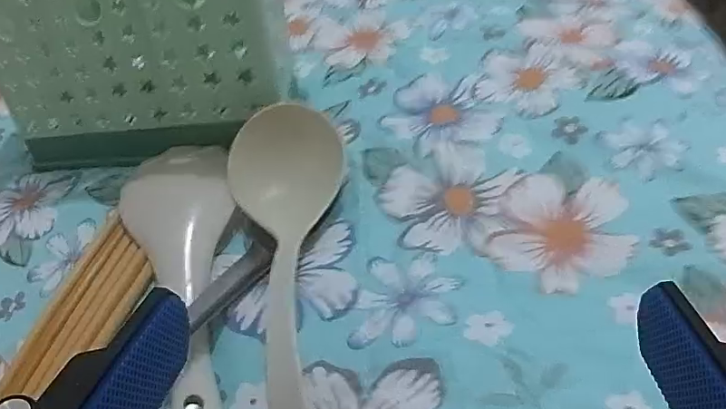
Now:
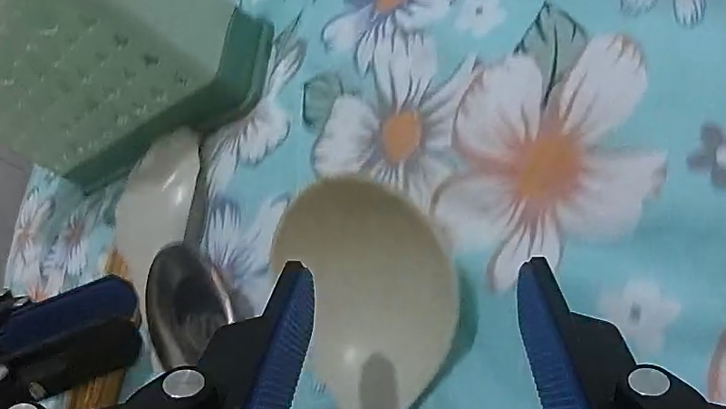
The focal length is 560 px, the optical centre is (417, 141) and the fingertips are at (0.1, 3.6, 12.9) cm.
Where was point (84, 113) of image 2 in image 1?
[131, 91]
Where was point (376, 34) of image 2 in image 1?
[434, 136]
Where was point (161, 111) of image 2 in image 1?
[206, 123]
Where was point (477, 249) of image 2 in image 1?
[523, 271]
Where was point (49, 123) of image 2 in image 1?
[80, 83]
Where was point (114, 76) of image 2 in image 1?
[196, 74]
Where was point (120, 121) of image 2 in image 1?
[156, 115]
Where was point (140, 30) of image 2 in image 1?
[262, 49]
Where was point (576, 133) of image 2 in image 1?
[584, 221]
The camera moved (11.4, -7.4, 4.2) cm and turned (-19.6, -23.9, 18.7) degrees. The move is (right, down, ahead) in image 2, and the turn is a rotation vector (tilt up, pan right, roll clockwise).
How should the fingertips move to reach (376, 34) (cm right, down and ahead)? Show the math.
Match in image 1: (434, 136)
Lens distortion: small
With the camera's turn undone = (434, 136) rotated by (19.6, 23.9, -18.7) degrees = (655, -125)
Disparity in x = 655 - 376 = 279 px
Pixels from centre = 655 - 417 = 238 px
Depth = (focal length * move right - pixels from centre * move ahead) / disparity = (560 * 11.4 - 238 * 4.2) / 279 = (6384 - 999.6) / 279 = 5384.4 / 279 = 19.3 cm
Right of the camera = (x - centre x) * depth / focal length = (376 - 417) * 19.3 / 560 = -1.4 cm
Down from the camera = (y - centre y) * depth / focal length = (34 - 141) * 19.3 / 560 = -3.7 cm
Offset = (right, down, depth) - fingertips = (-1.4, -3.7, 19.3) - (0.1, 3.6, 12.9) = (-1.5, -7.3, 6.4) cm
Between the fingers? no
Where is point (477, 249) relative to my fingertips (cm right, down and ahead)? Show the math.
Match in image 1: (523, 271)
Lens distortion: small
With the camera's turn undone = (523, 271) rotated by (19.6, 23.9, -18.7) degrees = (811, -9)
Disparity in x = 811 - 477 = 334 px
Pixels from centre = 811 - 417 = 394 px
Depth = (focal length * move right - pixels from centre * move ahead) / disparity = (560 * 11.4 - 394 * 4.2) / 334 = (6384 - 1654.8) / 334 = 4729.2 / 334 = 14.2 cm
Right of the camera = (x - centre x) * depth / focal length = (477 - 417) * 14.2 / 560 = 1.5 cm
Down from the camera = (y - centre y) * depth / focal length = (249 - 141) * 14.2 / 560 = 2.7 cm
Offset = (right, down, depth) - fingertips = (1.5, 2.7, 14.2) - (0.1, 3.6, 12.9) = (1.4, -0.9, 1.3) cm
Between the fingers? maybe
